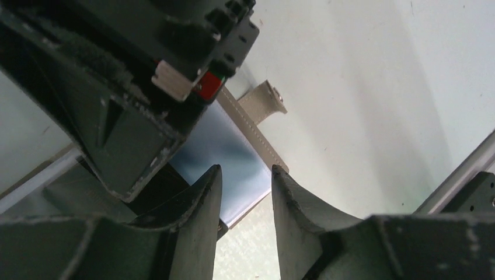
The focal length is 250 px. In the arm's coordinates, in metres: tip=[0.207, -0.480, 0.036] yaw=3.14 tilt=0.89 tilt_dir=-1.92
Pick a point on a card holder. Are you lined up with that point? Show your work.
Card holder: at (233, 146)
Where the gripper would land if lowered vertically: (238, 167)
Gap right in the picture ≈ -0.004 m
Gap up in the picture ≈ 0.013 m
Picture right, in the arm's axes = (cos(yaw), sin(yaw)) = (cos(3.14), sin(3.14)) = (-1.000, 0.002)
Picture up, in the arm's axes = (-sin(yaw), cos(yaw)) = (-0.002, -1.000)
Move = gap right × picture right + gap up × picture up = -0.004 × (-1.000, 0.002) + 0.013 × (-0.002, -1.000) = (0.004, -0.013) m
Target = tip + move = (0.207, -0.480) + (0.004, -0.013) = (0.211, -0.493) m
Length of the move = √(0.004² + (-0.013)²) = 0.014 m
Lined up (within 0.02 m)? 0.014 < 0.02, so yes
